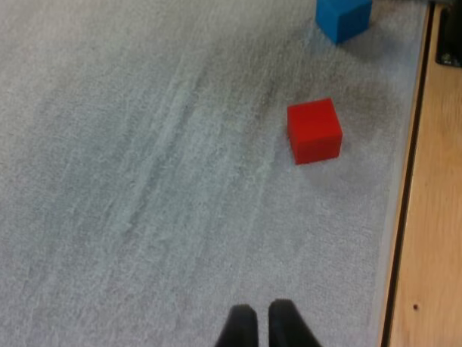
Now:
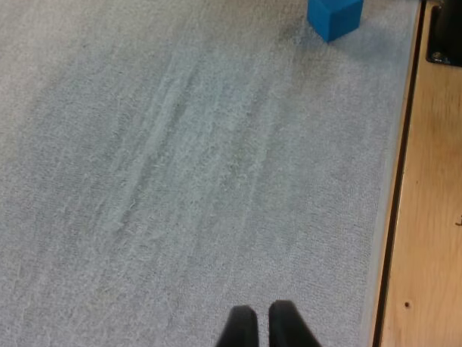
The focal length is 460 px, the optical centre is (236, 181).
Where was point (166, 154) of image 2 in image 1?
[174, 156]
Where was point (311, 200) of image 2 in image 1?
[320, 202]
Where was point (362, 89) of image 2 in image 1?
[371, 90]
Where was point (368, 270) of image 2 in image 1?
[377, 272]
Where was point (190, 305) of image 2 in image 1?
[198, 306]
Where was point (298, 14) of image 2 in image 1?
[306, 16]
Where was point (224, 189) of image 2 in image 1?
[232, 191]
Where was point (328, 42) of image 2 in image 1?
[336, 44]
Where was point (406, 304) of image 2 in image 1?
[415, 306]
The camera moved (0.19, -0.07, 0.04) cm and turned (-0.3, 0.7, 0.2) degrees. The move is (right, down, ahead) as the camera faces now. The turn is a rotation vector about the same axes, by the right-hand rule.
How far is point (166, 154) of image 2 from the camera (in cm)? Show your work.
Same point in image 1: (174, 156)
Lens distortion: small
Without the rotation = (174, 156) rotated by (0.3, -0.7, -0.2) degrees = (168, 154)
Disparity in x = 168 - 166 = 2 px, too small to triangulate
Depth by eye: about 43.4 cm
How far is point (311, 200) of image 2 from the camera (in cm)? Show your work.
Same point in image 1: (320, 202)
Lens distortion: small
Without the rotation = (320, 202) rotated by (0.3, -0.7, -0.2) degrees = (314, 199)
Disparity in x = 314 - 311 = 3 px, too small to triangulate
Depth by eye: about 39.9 cm
